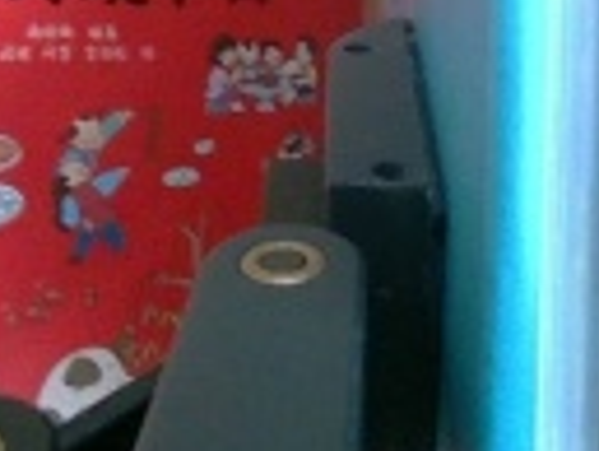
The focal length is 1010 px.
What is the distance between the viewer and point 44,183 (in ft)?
0.80

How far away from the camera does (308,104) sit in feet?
0.93

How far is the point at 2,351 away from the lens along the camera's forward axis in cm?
24.7

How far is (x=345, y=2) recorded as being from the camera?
285 mm

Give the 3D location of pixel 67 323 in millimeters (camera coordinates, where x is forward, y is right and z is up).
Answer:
(255, -56, -23)

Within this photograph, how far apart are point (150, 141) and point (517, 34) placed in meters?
0.20

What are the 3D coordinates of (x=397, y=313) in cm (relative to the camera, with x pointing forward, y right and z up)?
(8.5, 0.8, -0.7)

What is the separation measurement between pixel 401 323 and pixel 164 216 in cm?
18.4

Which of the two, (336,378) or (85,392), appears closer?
(336,378)

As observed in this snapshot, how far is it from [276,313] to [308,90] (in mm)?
216

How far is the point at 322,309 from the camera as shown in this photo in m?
0.07

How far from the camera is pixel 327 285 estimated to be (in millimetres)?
74

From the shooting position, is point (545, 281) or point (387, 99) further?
point (387, 99)

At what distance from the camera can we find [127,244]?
0.26m

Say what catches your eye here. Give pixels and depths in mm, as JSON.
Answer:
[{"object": "red book", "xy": [11, 2], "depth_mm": 233}]

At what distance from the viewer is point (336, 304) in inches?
2.85

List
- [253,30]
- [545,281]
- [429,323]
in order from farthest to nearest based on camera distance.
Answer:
[253,30] → [429,323] → [545,281]
